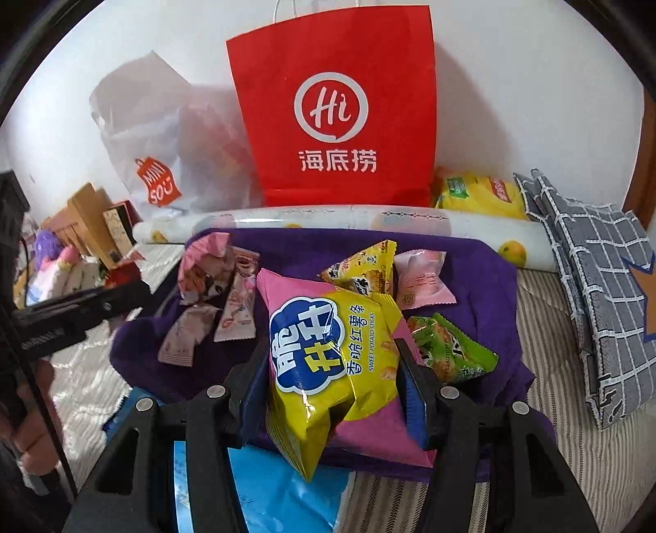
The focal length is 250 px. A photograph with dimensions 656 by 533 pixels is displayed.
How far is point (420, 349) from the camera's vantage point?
139 mm

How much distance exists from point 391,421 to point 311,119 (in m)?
0.284

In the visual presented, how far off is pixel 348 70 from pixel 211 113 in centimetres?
21.9

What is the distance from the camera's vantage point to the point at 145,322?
0.656 ft

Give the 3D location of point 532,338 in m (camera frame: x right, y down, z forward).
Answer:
(0.186, 0.055, 0.177)

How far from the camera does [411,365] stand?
0.089 m

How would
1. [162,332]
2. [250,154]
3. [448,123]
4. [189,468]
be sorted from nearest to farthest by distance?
[189,468]
[162,332]
[448,123]
[250,154]

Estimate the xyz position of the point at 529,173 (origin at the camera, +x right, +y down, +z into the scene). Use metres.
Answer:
(0.316, -0.170, 0.288)

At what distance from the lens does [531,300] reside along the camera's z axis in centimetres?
20.5

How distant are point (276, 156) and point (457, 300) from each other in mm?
265

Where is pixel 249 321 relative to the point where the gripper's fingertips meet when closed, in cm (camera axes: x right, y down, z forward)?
(-7.2, -0.1, 7.5)

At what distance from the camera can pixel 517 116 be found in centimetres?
23.5

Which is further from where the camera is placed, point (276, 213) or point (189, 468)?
point (276, 213)

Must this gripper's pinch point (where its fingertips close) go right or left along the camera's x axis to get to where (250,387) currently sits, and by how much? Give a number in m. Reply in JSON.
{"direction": "left", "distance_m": 0.029}

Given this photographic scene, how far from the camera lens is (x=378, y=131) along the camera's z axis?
9.12 inches

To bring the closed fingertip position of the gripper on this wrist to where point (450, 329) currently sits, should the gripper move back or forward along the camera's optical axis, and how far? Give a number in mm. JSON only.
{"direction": "forward", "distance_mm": 32}

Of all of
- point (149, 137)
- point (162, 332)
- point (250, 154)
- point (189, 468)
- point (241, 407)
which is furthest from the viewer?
point (250, 154)

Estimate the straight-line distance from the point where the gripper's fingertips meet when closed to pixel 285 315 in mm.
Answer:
42

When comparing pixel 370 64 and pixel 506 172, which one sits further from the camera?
pixel 506 172

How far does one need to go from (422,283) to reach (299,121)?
0.219 metres

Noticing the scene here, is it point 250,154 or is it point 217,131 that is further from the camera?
point 250,154

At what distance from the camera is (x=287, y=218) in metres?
0.278

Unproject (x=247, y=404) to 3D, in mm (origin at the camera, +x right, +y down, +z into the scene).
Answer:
(-27, 40, 70)

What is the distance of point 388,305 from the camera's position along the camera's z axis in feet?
0.422

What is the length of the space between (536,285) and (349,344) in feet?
0.840

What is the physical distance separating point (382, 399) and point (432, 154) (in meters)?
0.249

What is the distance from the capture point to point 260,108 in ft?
0.792
